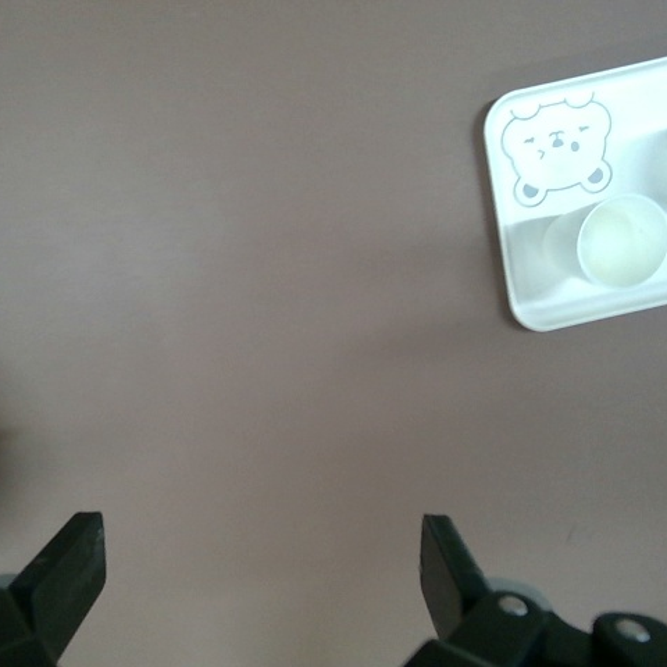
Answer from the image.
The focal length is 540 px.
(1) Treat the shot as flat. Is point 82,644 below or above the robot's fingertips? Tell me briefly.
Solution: In the shot, point 82,644 is below the robot's fingertips.
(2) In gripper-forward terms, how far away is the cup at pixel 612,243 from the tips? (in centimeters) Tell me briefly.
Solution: 29.3 centimeters ahead.
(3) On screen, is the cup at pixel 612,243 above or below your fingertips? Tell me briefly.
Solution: The cup at pixel 612,243 appears above the fingertips in the frame.
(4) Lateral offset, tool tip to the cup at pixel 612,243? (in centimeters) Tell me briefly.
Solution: 27.3 centimeters to the right or so.
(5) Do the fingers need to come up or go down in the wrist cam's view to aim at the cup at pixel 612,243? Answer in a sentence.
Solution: Shift up.
